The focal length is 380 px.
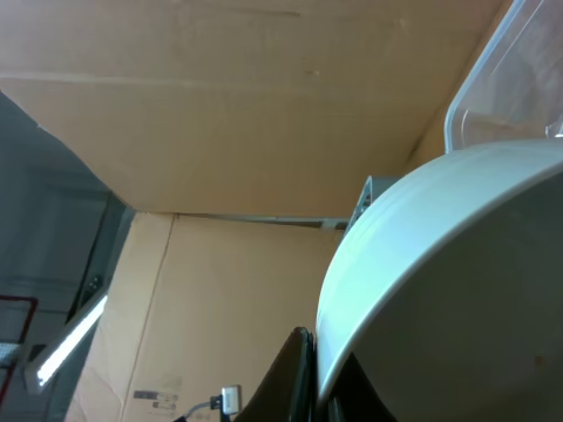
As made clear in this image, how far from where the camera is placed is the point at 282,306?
105.0 cm

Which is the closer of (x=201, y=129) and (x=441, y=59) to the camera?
(x=441, y=59)

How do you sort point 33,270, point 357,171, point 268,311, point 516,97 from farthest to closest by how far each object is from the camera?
point 33,270 → point 268,311 → point 357,171 → point 516,97

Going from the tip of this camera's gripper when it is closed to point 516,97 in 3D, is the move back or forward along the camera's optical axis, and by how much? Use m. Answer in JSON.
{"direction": "forward", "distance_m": 0.222}

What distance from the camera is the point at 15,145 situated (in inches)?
110.86

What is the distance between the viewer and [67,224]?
10.592 ft

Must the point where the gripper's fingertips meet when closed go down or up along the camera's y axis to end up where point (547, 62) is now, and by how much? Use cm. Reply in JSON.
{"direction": "up", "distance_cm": 15.2}

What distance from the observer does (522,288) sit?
0.387 ft

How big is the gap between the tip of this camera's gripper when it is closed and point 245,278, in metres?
0.98

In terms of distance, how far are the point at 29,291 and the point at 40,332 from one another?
1.045 ft

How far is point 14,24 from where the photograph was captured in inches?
21.58

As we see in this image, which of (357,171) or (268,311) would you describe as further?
(268,311)

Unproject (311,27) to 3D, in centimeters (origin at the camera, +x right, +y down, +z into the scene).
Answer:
(4.2, -25.7, 52.8)

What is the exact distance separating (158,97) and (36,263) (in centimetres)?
298.3

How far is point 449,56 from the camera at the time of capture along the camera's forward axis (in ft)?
1.79

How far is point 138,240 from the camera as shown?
3.423ft

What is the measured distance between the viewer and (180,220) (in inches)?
42.67

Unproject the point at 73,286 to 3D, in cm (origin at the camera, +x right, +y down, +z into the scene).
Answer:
(-160.2, 58.6, 308.3)

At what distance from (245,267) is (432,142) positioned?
2.021 feet

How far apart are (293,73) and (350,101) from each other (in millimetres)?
115

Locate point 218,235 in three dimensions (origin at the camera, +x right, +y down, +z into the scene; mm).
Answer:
(-173, 68, 1089)

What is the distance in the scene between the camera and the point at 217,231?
3.584 ft

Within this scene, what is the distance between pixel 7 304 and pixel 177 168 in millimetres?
2793

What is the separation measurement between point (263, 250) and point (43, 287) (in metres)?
2.64

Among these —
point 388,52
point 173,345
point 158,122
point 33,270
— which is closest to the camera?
point 388,52

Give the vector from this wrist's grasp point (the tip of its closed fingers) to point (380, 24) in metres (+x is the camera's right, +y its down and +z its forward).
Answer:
(0.128, -0.293, 0.417)
